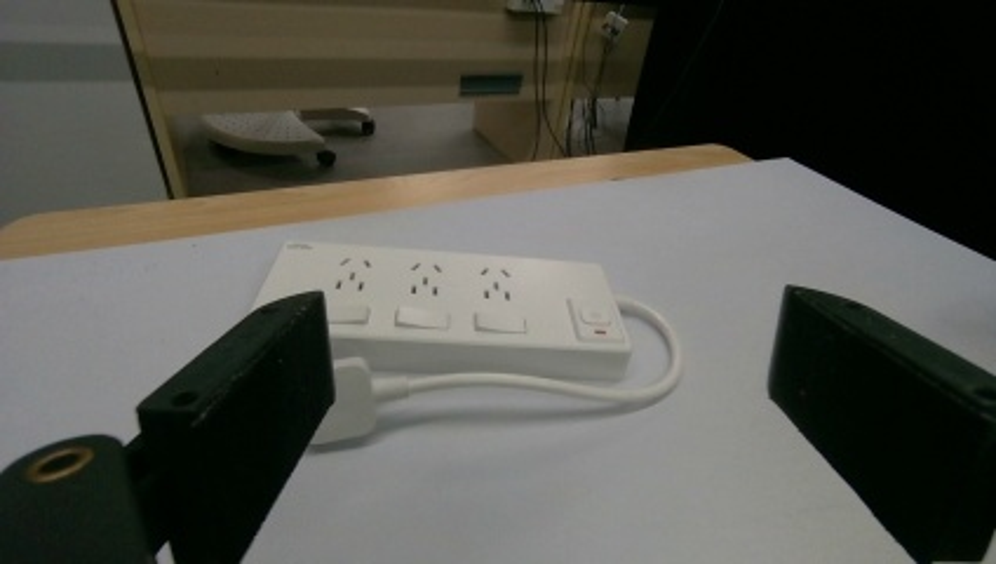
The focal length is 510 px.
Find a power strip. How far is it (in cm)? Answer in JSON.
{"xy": [438, 311], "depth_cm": 29.1}
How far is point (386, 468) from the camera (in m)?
0.24
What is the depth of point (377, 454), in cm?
24.4
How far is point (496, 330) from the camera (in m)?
0.29
